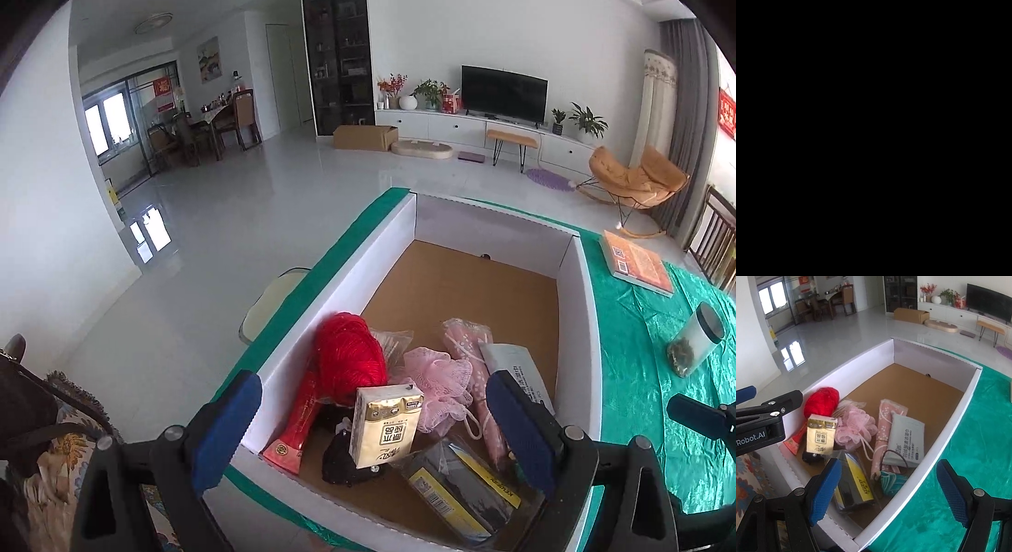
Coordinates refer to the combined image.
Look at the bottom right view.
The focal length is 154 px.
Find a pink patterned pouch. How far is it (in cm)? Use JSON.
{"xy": [887, 421], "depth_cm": 31.5}
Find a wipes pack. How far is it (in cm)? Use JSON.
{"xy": [906, 440], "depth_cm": 29.3}
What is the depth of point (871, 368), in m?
0.447
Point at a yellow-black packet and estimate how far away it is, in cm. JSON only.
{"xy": [853, 484], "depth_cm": 22.3}
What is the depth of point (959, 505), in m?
0.070
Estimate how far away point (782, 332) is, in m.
3.086
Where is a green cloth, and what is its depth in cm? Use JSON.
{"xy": [989, 454], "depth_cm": 28.5}
